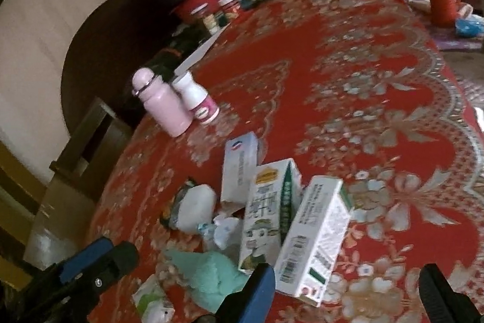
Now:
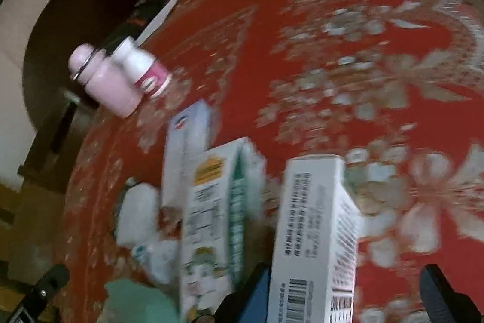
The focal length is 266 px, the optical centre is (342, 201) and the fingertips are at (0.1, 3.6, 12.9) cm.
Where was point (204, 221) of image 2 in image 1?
[263, 204]
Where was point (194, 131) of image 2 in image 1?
[249, 152]
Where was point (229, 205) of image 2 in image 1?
[282, 195]
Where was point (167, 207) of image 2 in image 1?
[225, 202]
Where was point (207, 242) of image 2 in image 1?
[265, 216]
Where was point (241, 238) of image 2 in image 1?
[287, 215]
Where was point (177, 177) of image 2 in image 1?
[235, 182]
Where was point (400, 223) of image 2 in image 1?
[386, 214]
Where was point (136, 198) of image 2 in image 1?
[197, 194]
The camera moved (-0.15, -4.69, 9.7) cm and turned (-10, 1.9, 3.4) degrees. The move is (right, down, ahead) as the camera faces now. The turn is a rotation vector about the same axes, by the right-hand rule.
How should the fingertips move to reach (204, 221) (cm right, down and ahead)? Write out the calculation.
Same point in image 1: (263, 204)
Lens distortion: large, but it has little effect on this depth
Corrected for the turn = (263, 204) rotated by (10, -1.9, -3.4) degrees = (251, 162)
Disparity in y = 162 - 221 = -59 px
Pixels from centre = 162 - 201 = -39 px
Depth = (focal length * move down - pixels from centre * move ahead) / disparity = (266 * (-4.69) - (-39) * 9.7) / (-59) = (-1247.54 - (-378.3)) / (-59) = -869.24 / (-59) = 14.7 cm
Right of the camera ~ -8.5 cm
Down from the camera ~ 1.3 cm
Offset = (right, down, depth) - fingertips = (-8.5, 1.3, 14.7) - (0.1, 3.6, 12.9) = (-8.6, -2.3, 1.8) cm
Between the fingers? no
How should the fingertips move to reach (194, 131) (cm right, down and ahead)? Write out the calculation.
Same point in image 1: (249, 152)
Lens distortion: too large to triangulate
Depth ~ 21.2 cm
Right of the camera ~ -13.7 cm
Down from the camera ~ -6.5 cm
Offset = (right, down, depth) - fingertips = (-13.7, -6.5, 21.2) - (0.1, 3.6, 12.9) = (-13.8, -10.1, 8.3) cm
Between the fingers? no
